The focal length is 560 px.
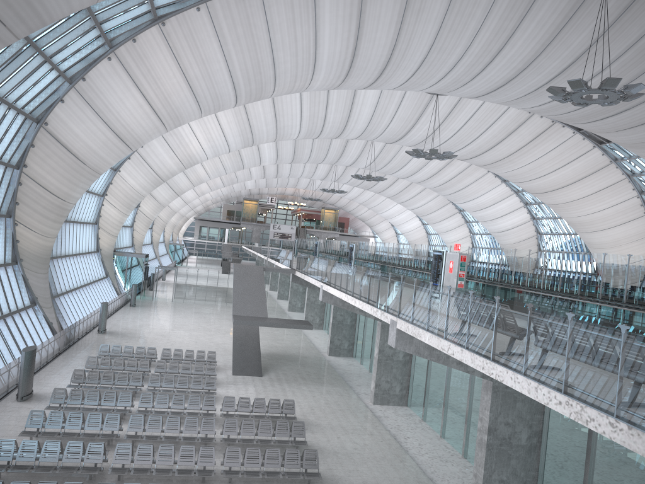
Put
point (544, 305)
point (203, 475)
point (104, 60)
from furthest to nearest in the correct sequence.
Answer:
point (104, 60) > point (544, 305) > point (203, 475)

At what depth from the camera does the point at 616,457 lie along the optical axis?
39.8 feet

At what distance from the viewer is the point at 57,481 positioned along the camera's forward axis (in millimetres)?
14077

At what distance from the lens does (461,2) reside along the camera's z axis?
2584 cm

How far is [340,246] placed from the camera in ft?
164

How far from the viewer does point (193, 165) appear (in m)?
48.6

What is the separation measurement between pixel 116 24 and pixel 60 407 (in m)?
14.3

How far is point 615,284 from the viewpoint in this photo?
605 inches

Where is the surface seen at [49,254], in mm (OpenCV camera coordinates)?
(-14352, 679, 29361)

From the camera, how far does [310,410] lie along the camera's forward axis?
22.2 meters

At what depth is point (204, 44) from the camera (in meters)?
25.1

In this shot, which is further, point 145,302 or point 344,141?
point 344,141

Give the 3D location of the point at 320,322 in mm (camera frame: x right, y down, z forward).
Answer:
(-174, 6355, 44201)

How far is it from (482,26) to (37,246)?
2454cm

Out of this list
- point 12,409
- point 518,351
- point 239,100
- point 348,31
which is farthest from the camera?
point 239,100

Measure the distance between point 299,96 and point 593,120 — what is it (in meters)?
20.8

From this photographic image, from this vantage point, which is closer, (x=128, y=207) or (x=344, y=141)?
(x=128, y=207)

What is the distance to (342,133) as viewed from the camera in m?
49.7

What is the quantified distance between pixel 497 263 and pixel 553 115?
19648 millimetres

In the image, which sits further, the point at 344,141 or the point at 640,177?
the point at 344,141

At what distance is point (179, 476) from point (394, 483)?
6049 millimetres

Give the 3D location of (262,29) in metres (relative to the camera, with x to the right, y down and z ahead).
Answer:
(-2.70, -9.63, 25.37)

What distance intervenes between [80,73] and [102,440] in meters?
15.2
